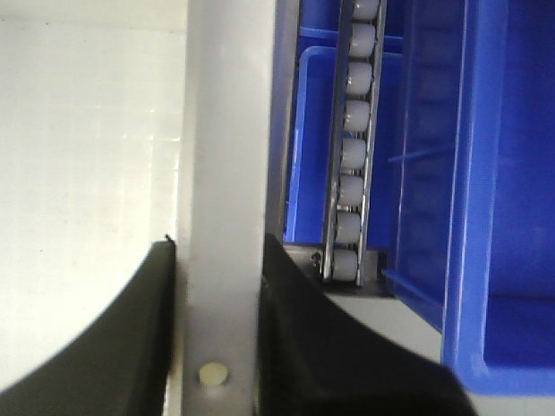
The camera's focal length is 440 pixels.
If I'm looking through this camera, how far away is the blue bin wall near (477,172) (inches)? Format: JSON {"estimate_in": 8.7}
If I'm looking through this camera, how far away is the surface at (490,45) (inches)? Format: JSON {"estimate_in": 8.7}
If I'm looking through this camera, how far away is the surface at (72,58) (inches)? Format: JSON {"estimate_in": 11.3}
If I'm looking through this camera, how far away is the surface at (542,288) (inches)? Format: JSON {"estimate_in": 17.1}
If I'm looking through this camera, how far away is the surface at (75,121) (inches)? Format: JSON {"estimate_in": 11.3}
